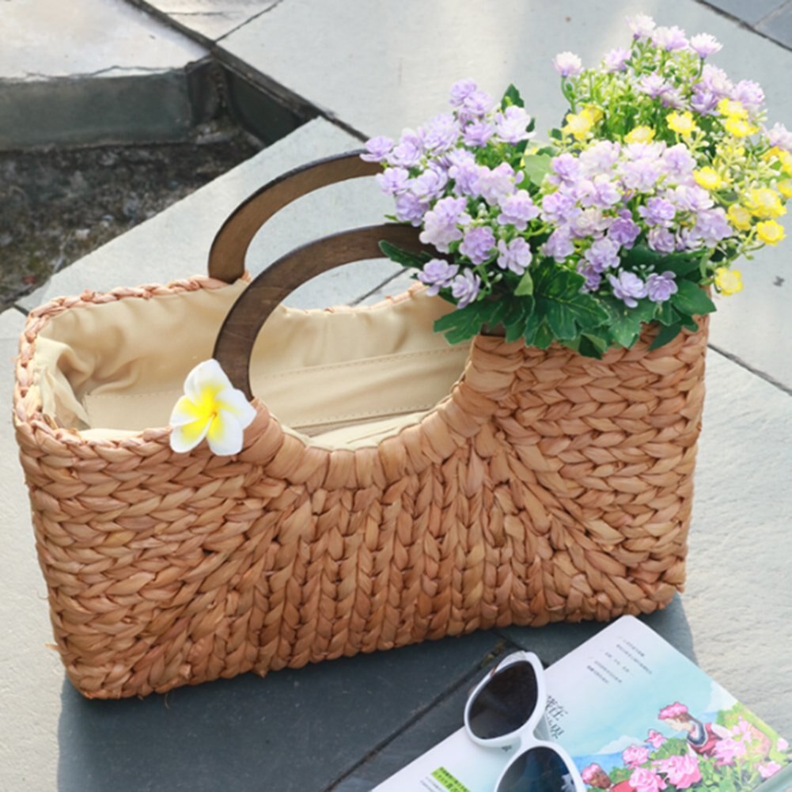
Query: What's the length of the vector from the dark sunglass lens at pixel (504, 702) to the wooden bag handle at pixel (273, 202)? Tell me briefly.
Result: About 31.0 cm, straight-line.
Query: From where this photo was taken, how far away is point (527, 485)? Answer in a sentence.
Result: Its depth is about 108.8 cm.
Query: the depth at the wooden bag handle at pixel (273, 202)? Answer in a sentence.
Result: I'd say 109.1 cm.
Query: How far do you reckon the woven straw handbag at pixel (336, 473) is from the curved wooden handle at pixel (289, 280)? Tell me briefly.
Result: Roughly 11.6 cm in a straight line.
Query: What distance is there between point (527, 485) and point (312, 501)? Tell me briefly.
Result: ~12.4 cm
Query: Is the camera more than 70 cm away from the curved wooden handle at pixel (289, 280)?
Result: yes
